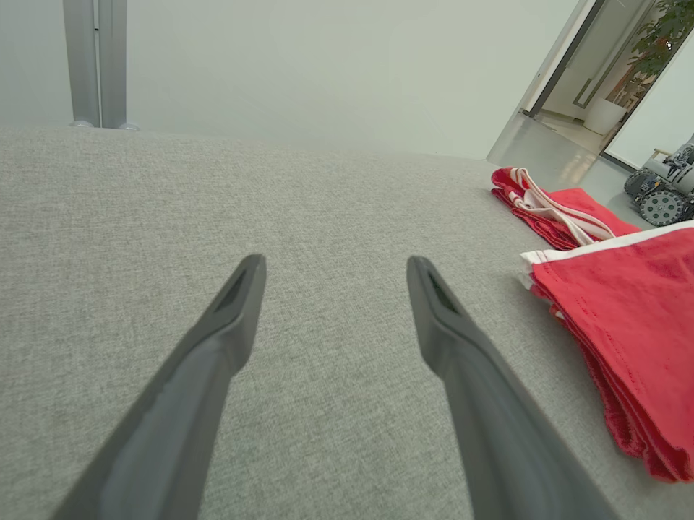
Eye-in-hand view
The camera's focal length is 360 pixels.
Judge whether the surface at (271, 121) lies more than 0.47 metres away from the camera.
Answer: Yes.
Depth of the surface at (612, 25) minus depth of the surface at (267, 393) (m)? Number only.
Answer: 3.258
Is the surface at (628, 58) farther from the camera than the surface at (141, 64)?
Answer: Yes.
How far from the camera would you say the surface at (443, 165) is (m)? Number only.
Answer: 0.483
Give the depth of the surface at (682, 114) relative to the camera. I need it in m. Number only.
Answer: 2.930
How far does the surface at (271, 121) sit from the surface at (682, 114) (m)? Number only.
Answer: 3.845
